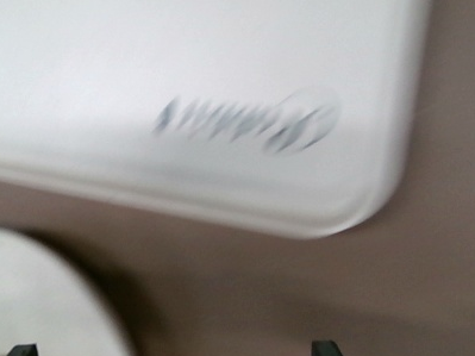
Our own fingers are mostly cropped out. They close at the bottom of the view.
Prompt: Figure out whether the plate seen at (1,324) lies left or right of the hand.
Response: left

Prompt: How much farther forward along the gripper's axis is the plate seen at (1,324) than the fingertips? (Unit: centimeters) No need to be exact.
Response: 13 cm

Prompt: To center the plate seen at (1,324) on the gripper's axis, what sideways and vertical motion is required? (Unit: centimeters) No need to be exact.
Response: 12 cm left; 5 cm down

